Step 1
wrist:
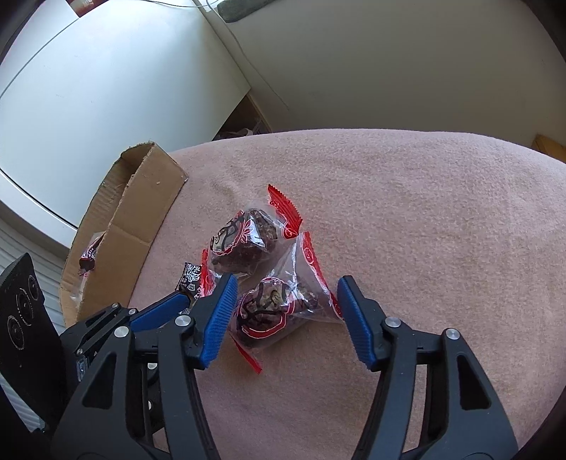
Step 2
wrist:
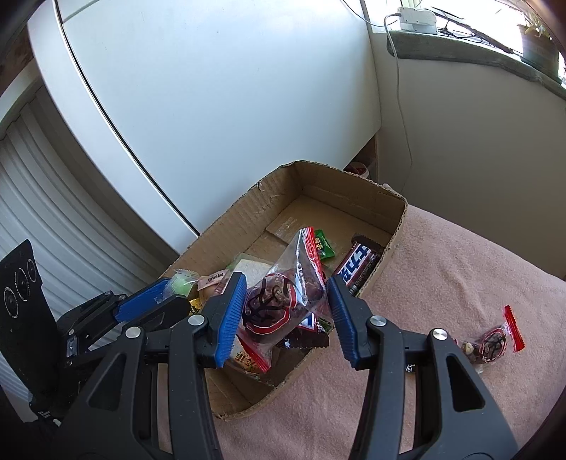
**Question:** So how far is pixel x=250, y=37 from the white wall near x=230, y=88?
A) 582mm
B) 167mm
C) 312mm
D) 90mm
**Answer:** D)

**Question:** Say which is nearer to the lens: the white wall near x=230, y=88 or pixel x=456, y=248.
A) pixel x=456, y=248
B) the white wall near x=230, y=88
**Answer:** A)

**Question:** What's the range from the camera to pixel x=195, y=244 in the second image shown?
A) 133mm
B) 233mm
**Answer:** B)

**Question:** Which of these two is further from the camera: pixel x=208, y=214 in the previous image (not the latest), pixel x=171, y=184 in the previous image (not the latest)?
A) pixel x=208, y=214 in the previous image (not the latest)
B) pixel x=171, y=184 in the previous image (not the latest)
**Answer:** B)

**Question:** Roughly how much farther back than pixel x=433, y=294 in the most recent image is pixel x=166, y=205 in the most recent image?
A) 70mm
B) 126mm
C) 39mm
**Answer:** A)

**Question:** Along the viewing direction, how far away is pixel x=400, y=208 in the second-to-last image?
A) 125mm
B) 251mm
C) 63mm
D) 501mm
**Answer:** A)

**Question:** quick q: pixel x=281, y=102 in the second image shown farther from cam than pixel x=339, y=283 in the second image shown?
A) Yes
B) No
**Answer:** A)

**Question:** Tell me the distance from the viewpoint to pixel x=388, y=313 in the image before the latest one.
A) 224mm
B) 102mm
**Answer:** B)

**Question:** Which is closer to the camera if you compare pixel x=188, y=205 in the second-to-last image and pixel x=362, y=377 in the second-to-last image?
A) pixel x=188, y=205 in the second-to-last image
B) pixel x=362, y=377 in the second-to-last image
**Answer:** B)

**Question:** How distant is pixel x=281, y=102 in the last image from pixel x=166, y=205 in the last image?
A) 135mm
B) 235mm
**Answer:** B)

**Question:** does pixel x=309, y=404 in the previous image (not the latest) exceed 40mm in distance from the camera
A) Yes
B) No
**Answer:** A)

